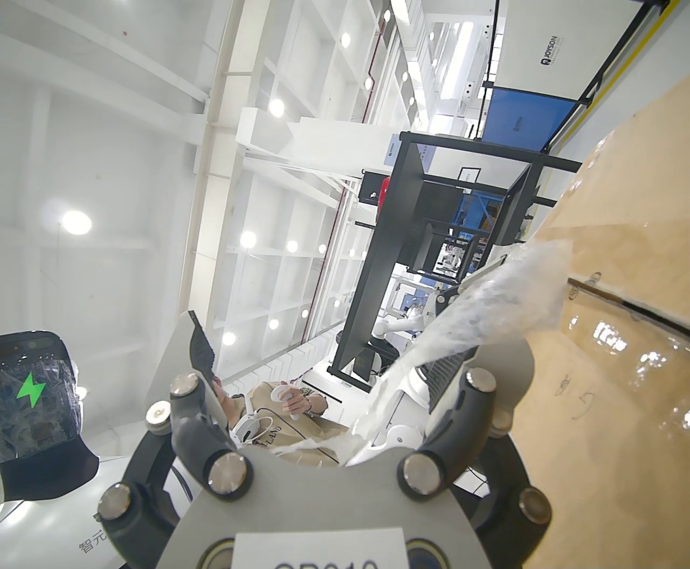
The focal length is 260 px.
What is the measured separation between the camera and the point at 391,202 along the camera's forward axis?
0.783 m

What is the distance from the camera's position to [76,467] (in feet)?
1.272

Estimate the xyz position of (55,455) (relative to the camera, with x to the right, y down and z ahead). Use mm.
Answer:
(-445, 265, 378)

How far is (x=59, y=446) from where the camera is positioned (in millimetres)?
388

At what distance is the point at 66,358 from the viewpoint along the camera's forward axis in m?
0.459

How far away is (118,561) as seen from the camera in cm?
29.7

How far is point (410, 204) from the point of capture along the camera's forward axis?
3.161ft

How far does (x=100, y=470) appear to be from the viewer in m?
0.405

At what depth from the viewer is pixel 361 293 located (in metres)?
0.840

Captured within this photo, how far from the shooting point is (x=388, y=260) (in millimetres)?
972
